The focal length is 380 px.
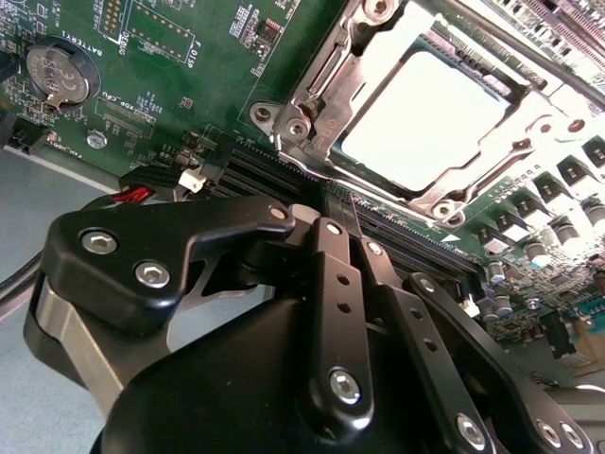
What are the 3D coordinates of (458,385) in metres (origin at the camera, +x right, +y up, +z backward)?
(0.032, -0.033, -0.076)

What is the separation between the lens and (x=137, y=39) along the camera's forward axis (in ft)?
0.394

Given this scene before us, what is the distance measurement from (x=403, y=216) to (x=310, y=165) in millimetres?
49

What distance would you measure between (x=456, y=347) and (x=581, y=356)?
141 millimetres

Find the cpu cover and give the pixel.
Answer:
[543,128]

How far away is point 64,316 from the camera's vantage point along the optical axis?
0.233 feet

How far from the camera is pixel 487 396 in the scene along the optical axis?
0.304ft

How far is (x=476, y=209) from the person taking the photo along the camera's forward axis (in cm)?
15.9

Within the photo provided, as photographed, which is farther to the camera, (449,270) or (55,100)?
(449,270)

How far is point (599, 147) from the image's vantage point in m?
0.133

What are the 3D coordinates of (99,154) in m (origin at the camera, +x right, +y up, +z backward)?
(-0.085, 0.029, -0.156)

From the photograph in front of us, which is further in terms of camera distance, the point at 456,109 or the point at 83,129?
the point at 83,129

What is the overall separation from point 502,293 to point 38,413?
0.207 metres

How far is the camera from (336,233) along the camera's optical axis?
0.399 feet

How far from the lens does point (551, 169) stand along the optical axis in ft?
0.467

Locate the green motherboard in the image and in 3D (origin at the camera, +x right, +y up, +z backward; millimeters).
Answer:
(189, 84), at (-39, 49, -130)

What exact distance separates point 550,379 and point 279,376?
210 millimetres

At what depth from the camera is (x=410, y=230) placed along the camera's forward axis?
0.563 ft

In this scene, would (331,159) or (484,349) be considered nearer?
(484,349)
